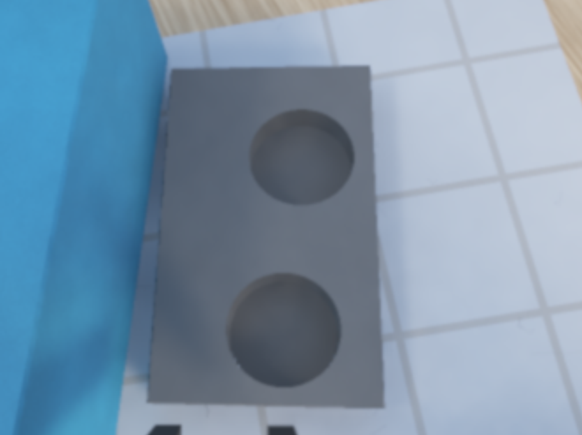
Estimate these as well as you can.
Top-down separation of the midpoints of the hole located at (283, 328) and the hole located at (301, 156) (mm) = 62
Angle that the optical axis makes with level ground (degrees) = 70
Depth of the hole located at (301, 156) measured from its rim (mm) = 12
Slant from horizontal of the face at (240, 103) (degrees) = 0
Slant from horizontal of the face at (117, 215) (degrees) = 90
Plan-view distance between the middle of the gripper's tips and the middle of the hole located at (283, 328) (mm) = 40
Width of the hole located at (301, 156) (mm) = 38
